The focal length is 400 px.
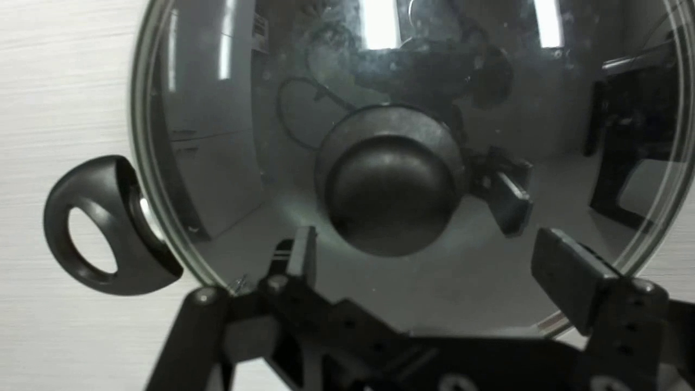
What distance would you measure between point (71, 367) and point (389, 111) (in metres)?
0.47

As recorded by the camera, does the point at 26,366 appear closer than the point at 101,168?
No

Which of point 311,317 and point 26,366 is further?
point 26,366

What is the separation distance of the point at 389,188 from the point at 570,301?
0.238 feet

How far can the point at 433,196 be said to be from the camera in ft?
0.46

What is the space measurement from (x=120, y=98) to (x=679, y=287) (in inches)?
17.55

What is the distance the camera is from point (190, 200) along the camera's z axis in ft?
0.77

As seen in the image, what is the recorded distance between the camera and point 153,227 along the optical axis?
227 millimetres

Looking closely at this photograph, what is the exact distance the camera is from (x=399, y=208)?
5.60 inches

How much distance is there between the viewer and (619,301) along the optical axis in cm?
10.5

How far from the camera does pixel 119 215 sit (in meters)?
0.22

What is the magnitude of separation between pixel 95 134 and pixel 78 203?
12.3cm

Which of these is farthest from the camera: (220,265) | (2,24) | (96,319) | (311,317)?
(96,319)

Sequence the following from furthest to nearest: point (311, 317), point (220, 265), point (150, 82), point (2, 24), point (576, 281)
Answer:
point (2, 24), point (220, 265), point (150, 82), point (576, 281), point (311, 317)

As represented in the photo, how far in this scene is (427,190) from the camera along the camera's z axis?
0.455ft

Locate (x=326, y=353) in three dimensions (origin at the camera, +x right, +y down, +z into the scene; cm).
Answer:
(-0.5, 3.6, 9.1)

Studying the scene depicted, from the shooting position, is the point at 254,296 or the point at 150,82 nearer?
the point at 254,296

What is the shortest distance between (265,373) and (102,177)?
262mm

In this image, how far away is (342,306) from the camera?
0.10 meters

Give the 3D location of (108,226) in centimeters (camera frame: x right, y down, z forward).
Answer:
(-13.4, 1.6, 22.1)

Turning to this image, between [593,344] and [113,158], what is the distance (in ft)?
0.76

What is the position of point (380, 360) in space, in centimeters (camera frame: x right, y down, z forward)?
(0.6, 3.3, 8.1)

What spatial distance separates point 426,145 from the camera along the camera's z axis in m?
0.14
